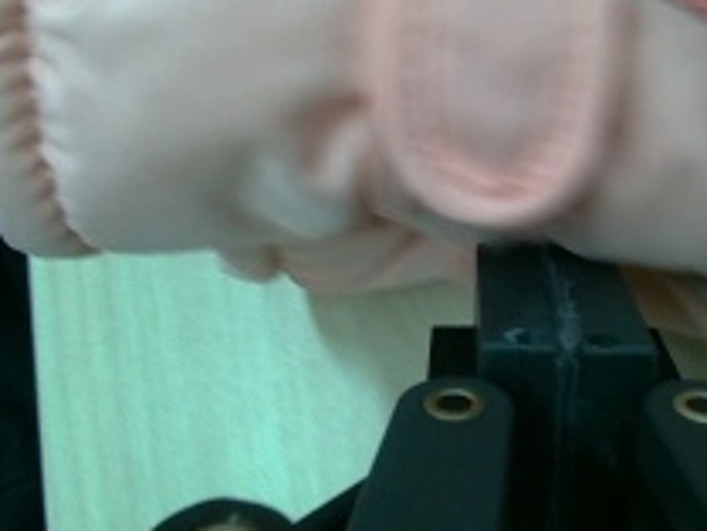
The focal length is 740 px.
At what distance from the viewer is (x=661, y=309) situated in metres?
0.128

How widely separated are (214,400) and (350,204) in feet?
0.262

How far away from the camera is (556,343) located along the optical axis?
7.4 centimetres

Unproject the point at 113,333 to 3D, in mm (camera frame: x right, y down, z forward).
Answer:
(-52, 15, 172)

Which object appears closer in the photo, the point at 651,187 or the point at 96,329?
the point at 651,187

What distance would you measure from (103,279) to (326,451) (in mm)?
72

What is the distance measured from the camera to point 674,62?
76mm

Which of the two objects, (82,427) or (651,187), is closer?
(651,187)

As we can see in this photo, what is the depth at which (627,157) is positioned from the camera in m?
0.079

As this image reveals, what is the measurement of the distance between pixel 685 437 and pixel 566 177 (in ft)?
0.101

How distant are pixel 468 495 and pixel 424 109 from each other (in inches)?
1.62

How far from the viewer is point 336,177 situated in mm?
87

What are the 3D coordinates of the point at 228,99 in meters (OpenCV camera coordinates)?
(-0.013, -0.018, 0.083)

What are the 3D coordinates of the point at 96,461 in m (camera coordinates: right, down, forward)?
(-0.051, 0.039, 0.159)

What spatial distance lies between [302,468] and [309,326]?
0.029m

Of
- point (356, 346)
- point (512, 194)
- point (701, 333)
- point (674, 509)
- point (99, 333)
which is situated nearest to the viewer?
point (674, 509)

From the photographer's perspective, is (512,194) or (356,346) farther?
(356,346)

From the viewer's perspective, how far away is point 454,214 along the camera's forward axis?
82mm

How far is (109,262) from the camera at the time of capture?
0.597 ft

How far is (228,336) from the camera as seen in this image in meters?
0.162

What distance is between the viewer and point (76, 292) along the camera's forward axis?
0.181 meters

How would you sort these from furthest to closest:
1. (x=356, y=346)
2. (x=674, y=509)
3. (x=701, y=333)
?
(x=356, y=346)
(x=701, y=333)
(x=674, y=509)

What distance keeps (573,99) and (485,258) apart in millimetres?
24
